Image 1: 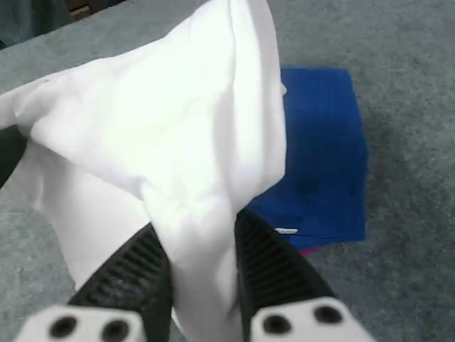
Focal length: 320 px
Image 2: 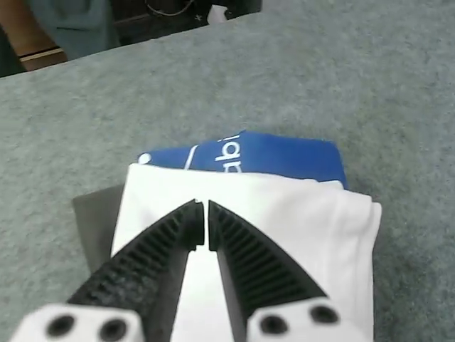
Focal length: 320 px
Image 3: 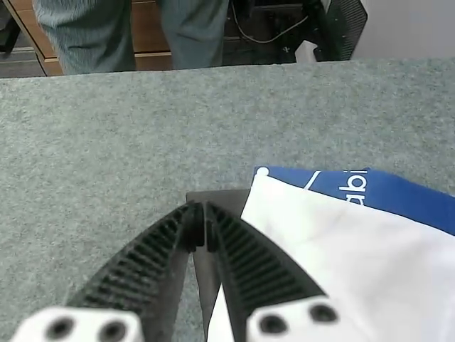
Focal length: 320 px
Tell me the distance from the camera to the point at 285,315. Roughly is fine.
Approx. 76 millimeters

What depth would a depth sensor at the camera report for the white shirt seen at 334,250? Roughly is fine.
Approx. 225 millimeters

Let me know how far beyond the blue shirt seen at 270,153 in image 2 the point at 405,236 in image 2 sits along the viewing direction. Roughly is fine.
Approx. 45 millimeters

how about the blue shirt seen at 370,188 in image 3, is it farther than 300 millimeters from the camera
Nope

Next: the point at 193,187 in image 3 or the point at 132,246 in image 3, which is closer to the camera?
The point at 132,246 in image 3

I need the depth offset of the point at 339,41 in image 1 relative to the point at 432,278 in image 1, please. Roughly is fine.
Approx. 78 millimeters

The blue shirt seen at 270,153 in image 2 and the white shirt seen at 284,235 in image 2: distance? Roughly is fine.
Approx. 60 millimeters

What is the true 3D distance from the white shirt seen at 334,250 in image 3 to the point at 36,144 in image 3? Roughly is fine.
Approx. 327 millimeters

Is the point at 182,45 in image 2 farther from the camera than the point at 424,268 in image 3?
Yep

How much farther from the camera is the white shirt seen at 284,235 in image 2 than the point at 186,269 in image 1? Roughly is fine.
100 millimeters

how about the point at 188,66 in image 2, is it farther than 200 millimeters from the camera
Yep

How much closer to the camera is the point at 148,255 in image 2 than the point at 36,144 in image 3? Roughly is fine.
262 millimeters

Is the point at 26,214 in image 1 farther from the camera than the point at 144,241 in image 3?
Yep

